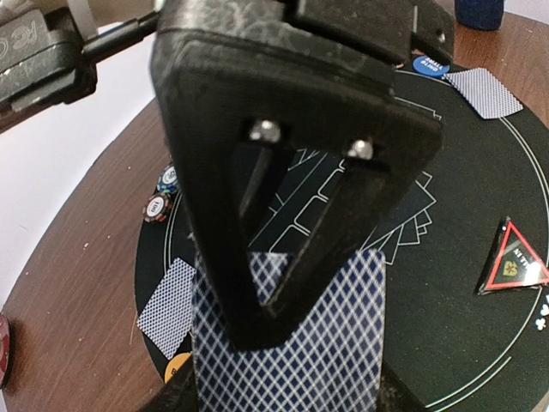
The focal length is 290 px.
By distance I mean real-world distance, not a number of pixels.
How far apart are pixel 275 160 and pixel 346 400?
0.330ft

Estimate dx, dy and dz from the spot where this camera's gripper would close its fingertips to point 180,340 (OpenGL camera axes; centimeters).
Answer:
(-9.2, -5.9, -13.9)

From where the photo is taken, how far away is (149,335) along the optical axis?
24.7cm

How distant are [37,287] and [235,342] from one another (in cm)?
50.9

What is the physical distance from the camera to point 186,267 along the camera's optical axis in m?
0.27

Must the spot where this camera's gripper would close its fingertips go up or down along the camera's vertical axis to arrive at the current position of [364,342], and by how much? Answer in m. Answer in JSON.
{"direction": "up", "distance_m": 0.019}

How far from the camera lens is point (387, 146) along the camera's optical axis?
59mm

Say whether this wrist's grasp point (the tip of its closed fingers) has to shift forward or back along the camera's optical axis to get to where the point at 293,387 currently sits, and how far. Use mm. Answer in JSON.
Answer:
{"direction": "back", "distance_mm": 23}

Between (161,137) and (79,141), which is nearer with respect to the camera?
(161,137)

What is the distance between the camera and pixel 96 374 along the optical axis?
246mm

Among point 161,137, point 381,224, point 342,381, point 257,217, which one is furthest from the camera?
point 161,137

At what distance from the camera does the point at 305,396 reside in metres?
0.07

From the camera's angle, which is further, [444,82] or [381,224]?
[444,82]

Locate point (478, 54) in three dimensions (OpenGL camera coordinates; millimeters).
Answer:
(276, 225, -297)

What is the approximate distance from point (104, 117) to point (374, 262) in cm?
59.1

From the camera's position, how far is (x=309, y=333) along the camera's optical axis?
0.07m

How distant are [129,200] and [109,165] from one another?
134 mm

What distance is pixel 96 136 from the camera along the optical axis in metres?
0.48

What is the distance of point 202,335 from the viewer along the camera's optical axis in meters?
0.07

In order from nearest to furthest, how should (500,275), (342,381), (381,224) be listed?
(342,381) < (500,275) < (381,224)

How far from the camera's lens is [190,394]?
0.227ft

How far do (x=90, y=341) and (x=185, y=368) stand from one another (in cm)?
29.9

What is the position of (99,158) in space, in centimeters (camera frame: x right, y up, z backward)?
(-35.4, 10.9, -47.6)

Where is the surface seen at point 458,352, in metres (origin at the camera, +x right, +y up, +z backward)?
(0.124, -0.096, -0.161)

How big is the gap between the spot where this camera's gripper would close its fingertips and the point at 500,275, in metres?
0.17

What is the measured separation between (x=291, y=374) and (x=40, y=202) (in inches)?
23.92

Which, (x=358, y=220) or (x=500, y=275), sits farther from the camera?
(x=500, y=275)
